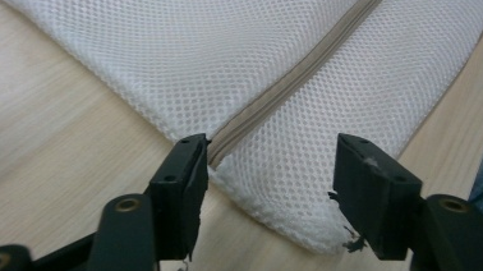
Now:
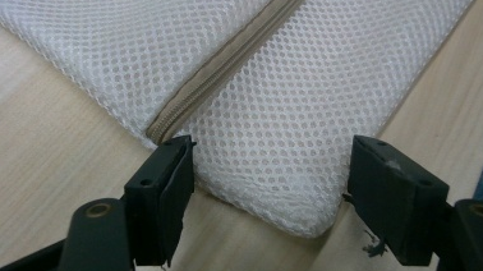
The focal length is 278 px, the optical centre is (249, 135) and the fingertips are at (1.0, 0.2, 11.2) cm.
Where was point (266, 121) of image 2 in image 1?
[293, 157]
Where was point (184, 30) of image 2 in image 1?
[234, 76]
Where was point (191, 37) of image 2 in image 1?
[240, 83]
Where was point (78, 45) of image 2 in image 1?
[146, 81]
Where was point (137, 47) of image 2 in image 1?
[196, 87]
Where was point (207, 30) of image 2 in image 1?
[253, 78]
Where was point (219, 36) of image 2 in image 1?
[261, 84]
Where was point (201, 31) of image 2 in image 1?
[248, 79]
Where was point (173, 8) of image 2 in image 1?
[224, 60]
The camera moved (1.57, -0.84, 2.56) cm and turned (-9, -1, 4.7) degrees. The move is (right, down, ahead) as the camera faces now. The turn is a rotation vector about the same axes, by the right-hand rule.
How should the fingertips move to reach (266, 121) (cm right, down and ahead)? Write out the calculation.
Same point in image 1: (293, 157)
Lens distortion: small
Without the rotation = (293, 157) rotated by (9, 1, -4.7) degrees = (298, 109)
Parallax in x = 298 - 266 = 32 px
Pixels from centre = 298 - 249 = 49 px
Depth = (focal length × move right - pixels from centre × move ahead) / parallax = (278 × 1.57 - 49 × 2.56) / 32 = (436.46 - 125.44) / 32 = 311.02 / 32 = 9.7 cm
Right of the camera = (x - centre x) × depth / focal length = (266 - 249) × 9.7 / 278 = 0.6 cm
Down from the camera = (y - centre y) × depth / focal length = (121 - 135) × 9.7 / 278 = -0.5 cm
Offset = (right, down, depth) - fingertips = (0.6, -0.5, 9.7) - (1.0, 0.2, 11.2) = (-0.4, -0.7, -1.5) cm
Between the fingers? maybe
